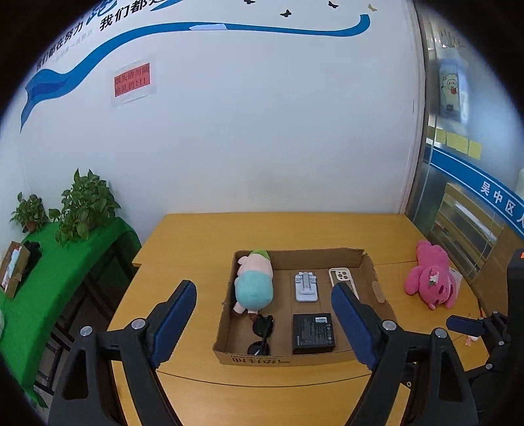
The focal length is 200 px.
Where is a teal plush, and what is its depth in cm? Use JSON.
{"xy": [253, 288], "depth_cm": 49.0}
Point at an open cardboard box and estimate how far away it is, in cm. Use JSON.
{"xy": [375, 294], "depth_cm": 47.8}
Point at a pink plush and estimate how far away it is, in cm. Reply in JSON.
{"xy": [429, 279], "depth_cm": 45.4}
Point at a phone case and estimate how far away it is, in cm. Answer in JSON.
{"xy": [340, 273], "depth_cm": 62.6}
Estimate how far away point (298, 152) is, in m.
0.818
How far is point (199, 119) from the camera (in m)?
0.730
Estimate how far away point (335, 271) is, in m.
0.638
